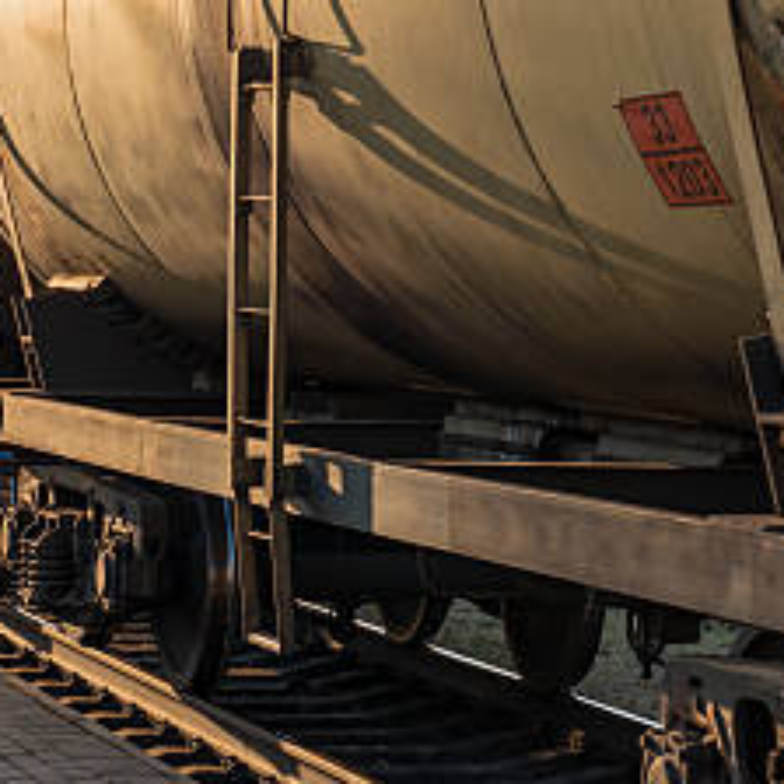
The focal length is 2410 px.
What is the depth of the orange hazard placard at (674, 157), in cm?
569.1
